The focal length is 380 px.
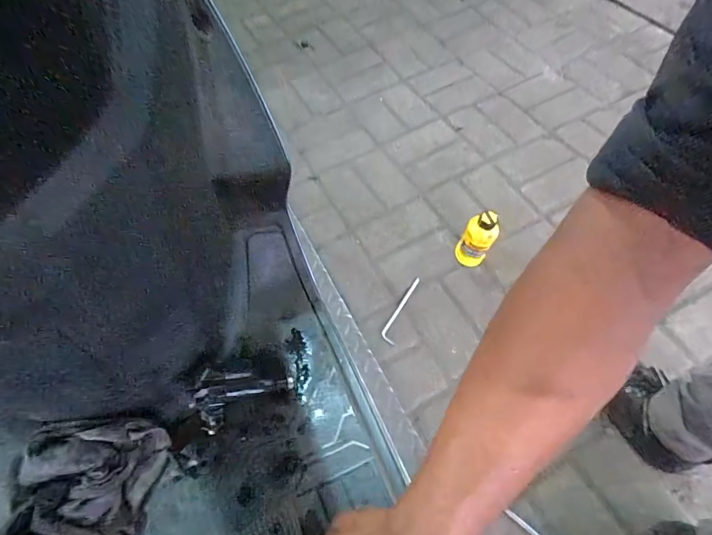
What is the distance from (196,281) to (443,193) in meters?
0.727

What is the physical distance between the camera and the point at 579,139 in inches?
41.49

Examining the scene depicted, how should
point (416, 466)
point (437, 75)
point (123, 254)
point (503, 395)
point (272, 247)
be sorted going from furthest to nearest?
1. point (437, 75)
2. point (416, 466)
3. point (272, 247)
4. point (123, 254)
5. point (503, 395)

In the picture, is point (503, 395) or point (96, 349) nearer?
point (503, 395)

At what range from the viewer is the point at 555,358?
223 mm

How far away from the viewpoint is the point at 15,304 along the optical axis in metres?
0.344

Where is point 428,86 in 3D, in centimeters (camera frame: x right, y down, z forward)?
(22.6, -56.5, 119.1)

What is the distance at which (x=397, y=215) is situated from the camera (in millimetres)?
966

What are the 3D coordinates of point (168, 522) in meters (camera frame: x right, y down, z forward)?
(-0.168, 0.228, 0.333)

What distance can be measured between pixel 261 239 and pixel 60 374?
0.774 feet

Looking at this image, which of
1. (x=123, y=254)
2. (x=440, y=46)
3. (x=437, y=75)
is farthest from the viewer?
(x=440, y=46)

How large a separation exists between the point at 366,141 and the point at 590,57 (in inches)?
30.92

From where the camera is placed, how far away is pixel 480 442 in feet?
0.732

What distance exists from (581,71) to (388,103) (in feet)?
1.990

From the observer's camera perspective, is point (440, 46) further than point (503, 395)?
Yes

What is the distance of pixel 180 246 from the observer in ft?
1.356

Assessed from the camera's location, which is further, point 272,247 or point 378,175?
point 378,175

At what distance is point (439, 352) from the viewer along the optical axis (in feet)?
2.644

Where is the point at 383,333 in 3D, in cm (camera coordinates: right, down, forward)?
(5.9, 14.4, 81.9)

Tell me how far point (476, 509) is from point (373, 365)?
0.561 metres

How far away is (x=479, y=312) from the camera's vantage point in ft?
2.776

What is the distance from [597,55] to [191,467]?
152.2 centimetres

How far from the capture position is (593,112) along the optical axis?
1103 millimetres
